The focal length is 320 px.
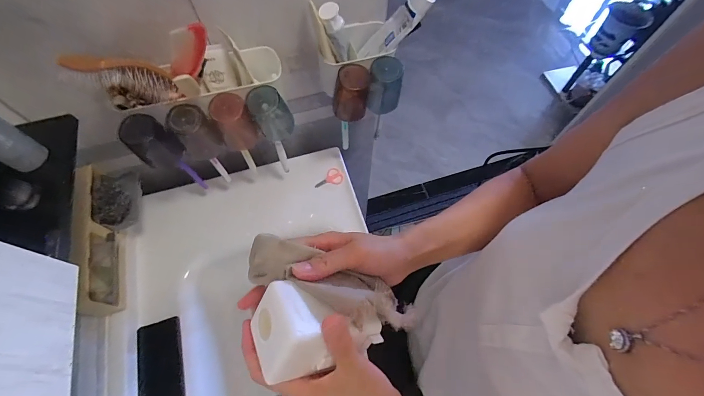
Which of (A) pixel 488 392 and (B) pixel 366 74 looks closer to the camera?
(A) pixel 488 392

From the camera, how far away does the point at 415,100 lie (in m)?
1.852

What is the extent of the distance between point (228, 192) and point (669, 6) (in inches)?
83.07

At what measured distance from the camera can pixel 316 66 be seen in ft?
1.967

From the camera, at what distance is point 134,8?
435mm

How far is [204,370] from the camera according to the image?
592 mm

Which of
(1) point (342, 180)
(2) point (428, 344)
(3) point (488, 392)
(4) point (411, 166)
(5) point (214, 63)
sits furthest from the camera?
(4) point (411, 166)

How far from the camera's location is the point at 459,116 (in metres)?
1.881

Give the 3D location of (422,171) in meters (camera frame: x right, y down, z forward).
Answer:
(0.369, -0.136, 1.665)

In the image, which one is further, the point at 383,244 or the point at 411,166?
the point at 411,166

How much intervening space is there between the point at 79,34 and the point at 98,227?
0.977 feet

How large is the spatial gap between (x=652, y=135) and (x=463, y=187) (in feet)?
4.688

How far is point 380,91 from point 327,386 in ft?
1.421

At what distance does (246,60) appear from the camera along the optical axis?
0.541 metres

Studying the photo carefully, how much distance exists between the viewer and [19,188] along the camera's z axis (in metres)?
0.372

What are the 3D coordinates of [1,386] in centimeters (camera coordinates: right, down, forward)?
(-26.5, 14.3, 24.2)

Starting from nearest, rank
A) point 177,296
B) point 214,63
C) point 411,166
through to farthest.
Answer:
point 214,63 < point 177,296 < point 411,166

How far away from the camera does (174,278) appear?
633 millimetres

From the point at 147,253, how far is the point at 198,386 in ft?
0.907

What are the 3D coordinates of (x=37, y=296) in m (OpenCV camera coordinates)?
(-0.284, 0.089, 0.289)

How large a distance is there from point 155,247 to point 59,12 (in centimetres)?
42.0

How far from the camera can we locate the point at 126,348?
21.75 inches
